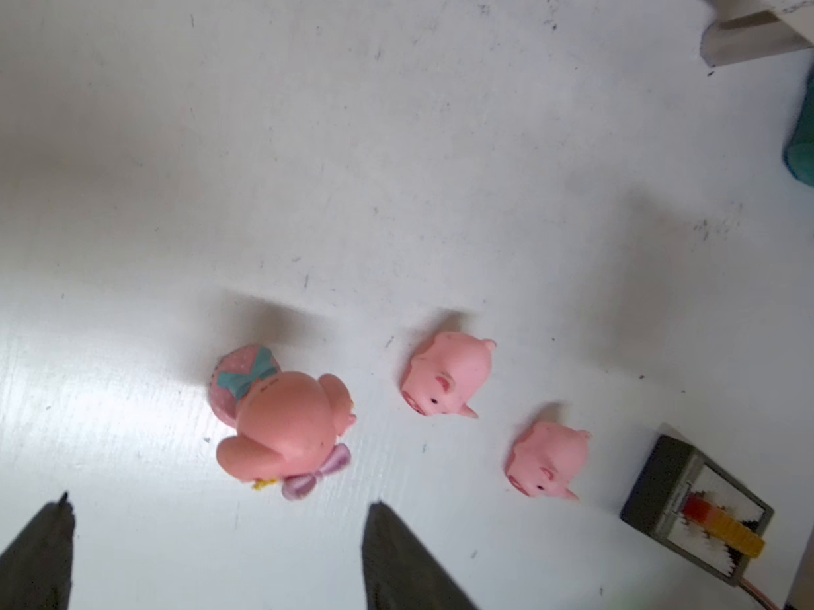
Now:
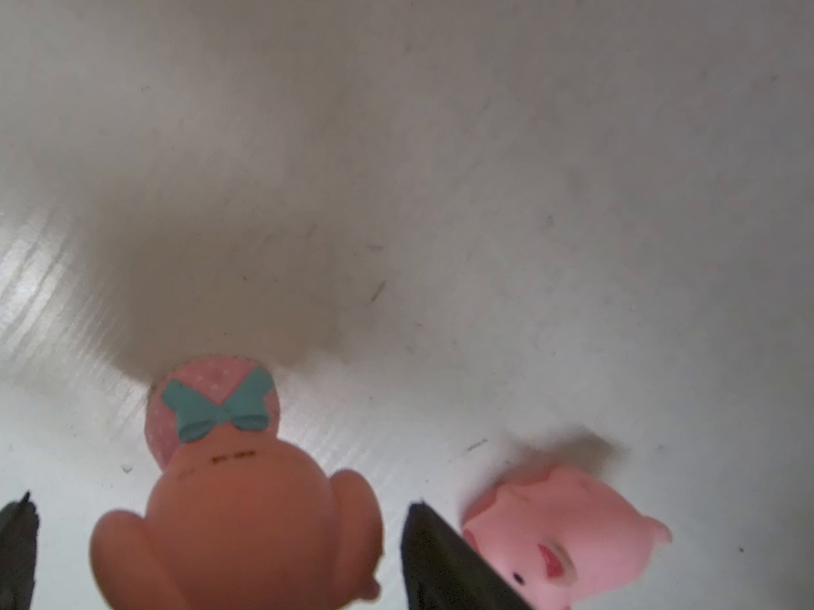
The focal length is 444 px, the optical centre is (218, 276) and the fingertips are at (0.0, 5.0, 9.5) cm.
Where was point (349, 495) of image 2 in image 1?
[330, 384]
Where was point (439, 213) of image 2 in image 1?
[321, 229]
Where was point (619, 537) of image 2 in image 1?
[472, 355]
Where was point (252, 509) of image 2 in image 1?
[286, 399]
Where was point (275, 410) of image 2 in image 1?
[277, 366]
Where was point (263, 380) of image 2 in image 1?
[265, 352]
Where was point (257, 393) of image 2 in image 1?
[265, 359]
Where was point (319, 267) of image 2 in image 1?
[272, 282]
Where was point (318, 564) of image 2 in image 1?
[325, 417]
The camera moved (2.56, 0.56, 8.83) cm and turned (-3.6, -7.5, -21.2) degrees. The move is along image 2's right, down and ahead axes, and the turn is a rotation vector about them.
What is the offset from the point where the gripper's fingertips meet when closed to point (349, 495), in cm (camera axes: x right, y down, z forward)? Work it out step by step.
Same point in image 1: (330, 384)
Lens distortion: small
With the camera's turn undone = (330, 384) rotated by (3.6, 7.5, 21.2) degrees = (347, 403)
Disparity in y = 403 - 495 = -92 px
Pixels from centre = 403 - 276 = 127 px
Depth = (focal length * move down - pixels from centre * move ahead) / disparity = (444 * 0.56 - 127 * 8.83) / (-92) = (248.64 - 1121.41) / (-92) = -872.77 / (-92) = 9.5 cm
Right of the camera ~ 2.8 cm
Down from the camera ~ 4.4 cm
Offset = (right, down, depth) - fingertips = (2.8, 4.4, 9.5) - (0.0, 5.0, 9.5) = (2.8, -0.6, 0.0) cm
Would closing now pinch that exact spot? maybe
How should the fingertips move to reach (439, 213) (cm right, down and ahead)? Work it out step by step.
Same point in image 1: (321, 229)
Lens distortion: small
With the camera's turn undone = (321, 229) rotated by (3.6, 7.5, 21.2) degrees = (400, 252)
Disparity in x = 400 - 439 = -39 px
Pixels from centre = 400 - 218 = 182 px
Depth = (focal length * move right - pixels from centre * move ahead) / disparity = (444 * 2.56 - 182 * 8.83) / (-39) = (1136.64 - 1607.06) / (-39) = -470.42 / (-39) = 12.1 cm
Right of the camera = (x - centre x) * depth / focal length = (439 - 218) * 12.1 / 444 = 6.0 cm
Down from the camera = (y - centre y) * depth / focal length = (213 - 276) * 12.1 / 444 = -1.7 cm
Offset = (right, down, depth) - fingertips = (6.0, -1.7, 12.1) - (0.0, 5.0, 9.5) = (6.0, -6.7, 2.6) cm
Would closing now pinch that exact spot? no
